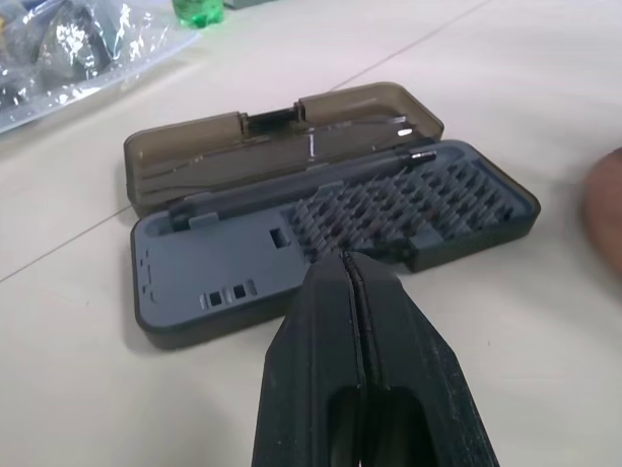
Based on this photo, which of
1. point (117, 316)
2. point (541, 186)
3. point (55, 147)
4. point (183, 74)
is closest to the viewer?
point (117, 316)

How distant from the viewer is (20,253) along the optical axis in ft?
0.722

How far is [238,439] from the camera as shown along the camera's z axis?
5.62 inches

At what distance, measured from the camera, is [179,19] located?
50.8cm

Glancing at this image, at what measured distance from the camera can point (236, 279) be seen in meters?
0.184

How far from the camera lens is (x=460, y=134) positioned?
29.2cm

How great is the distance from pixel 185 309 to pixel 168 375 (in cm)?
2.8

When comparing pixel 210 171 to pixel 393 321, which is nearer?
pixel 393 321

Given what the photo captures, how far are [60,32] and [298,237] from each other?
30.3 centimetres

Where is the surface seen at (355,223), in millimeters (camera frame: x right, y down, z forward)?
(23, -5, 205)

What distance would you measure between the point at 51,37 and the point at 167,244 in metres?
0.264

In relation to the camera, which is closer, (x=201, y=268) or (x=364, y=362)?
(x=364, y=362)

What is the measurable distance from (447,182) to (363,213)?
54 millimetres

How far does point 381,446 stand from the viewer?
0.204ft

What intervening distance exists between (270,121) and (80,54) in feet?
0.635

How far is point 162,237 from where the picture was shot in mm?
207

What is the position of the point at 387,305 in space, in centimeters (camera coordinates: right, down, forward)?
(1.3, 1.3, 7.1)

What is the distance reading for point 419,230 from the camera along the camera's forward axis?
7.91 inches

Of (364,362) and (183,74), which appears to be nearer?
(364,362)

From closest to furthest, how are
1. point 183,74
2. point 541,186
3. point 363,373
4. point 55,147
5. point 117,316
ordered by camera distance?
point 363,373 → point 117,316 → point 541,186 → point 55,147 → point 183,74

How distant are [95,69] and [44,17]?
0.181ft

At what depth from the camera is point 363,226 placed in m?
0.204

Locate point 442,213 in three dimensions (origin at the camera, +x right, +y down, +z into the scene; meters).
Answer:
(0.068, -0.010, 0.208)
